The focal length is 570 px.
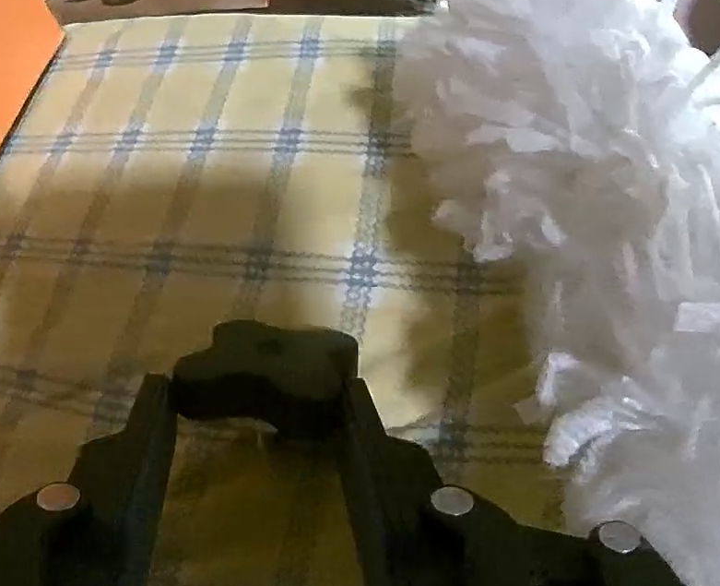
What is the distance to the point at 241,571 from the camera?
0.384ft

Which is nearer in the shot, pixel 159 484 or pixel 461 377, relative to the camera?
pixel 159 484

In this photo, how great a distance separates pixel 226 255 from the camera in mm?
160

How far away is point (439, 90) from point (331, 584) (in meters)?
0.119

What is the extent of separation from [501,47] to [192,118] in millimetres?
115

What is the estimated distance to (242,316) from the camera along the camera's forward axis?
15.0cm

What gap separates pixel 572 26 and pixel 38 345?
0.544 ft

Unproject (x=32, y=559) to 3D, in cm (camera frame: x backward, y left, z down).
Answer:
(-6.0, 4.1, 3.7)

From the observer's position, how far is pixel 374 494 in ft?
0.281

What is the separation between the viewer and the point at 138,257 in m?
0.161

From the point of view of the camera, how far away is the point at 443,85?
13.2 cm

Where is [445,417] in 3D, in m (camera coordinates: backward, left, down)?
(-0.134, -0.021, 0.030)

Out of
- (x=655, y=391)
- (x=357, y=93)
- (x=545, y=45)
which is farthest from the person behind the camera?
(x=357, y=93)

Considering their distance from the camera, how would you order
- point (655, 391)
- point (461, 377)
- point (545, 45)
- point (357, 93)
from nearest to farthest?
point (655, 391) → point (545, 45) → point (461, 377) → point (357, 93)

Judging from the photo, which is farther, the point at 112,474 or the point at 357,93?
the point at 357,93

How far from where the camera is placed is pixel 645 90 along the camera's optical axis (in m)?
0.098

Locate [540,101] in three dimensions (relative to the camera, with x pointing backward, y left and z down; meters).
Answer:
(-0.111, -0.039, -0.039)

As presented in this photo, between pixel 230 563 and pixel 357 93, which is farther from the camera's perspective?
pixel 357 93

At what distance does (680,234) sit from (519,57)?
0.059 metres

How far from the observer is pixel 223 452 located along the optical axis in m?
0.132

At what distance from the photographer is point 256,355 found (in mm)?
116

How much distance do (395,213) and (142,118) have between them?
0.101 metres

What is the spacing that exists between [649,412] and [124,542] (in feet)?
0.258
